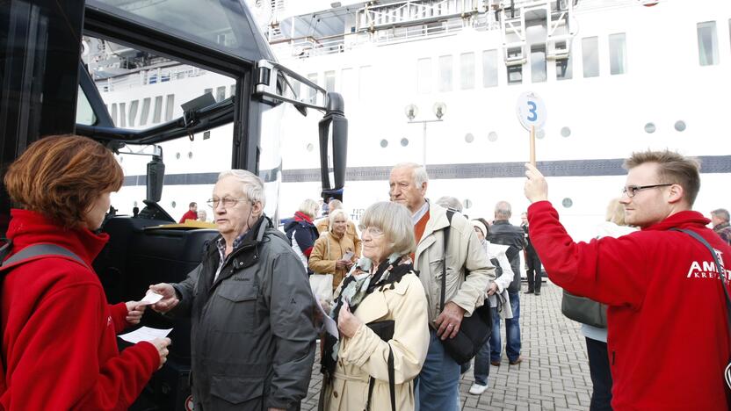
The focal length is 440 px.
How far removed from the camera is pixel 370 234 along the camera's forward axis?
1991 millimetres

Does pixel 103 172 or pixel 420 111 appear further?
pixel 420 111

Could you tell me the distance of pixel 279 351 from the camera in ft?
5.84

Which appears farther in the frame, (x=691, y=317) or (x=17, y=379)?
(x=691, y=317)

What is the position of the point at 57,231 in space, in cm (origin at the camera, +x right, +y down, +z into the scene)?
(-81, 7, 116)

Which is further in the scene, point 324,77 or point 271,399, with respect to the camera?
point 324,77

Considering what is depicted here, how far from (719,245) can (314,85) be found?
8.14ft

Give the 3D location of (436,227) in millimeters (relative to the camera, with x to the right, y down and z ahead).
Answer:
(396, 120, 2467)

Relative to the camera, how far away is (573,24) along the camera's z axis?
12.6 metres

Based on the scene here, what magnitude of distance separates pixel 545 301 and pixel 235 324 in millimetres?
8143

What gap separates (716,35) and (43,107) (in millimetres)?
15220

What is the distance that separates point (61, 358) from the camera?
1.04 meters

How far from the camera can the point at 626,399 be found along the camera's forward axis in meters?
1.55

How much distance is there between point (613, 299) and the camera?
60.2 inches

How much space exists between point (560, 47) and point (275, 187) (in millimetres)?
13093

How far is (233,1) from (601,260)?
8.98ft

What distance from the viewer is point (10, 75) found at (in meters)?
1.72

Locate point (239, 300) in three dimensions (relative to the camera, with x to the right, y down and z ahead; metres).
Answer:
(-0.52, 0.39, 1.82)

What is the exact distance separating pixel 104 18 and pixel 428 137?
40.5ft

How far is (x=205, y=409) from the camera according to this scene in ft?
6.12

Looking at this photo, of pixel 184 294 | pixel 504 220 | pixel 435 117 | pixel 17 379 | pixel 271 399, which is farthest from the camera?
pixel 435 117

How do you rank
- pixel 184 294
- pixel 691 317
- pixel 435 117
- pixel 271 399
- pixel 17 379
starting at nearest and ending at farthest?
pixel 17 379, pixel 691 317, pixel 271 399, pixel 184 294, pixel 435 117

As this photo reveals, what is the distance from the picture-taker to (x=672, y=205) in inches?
63.0
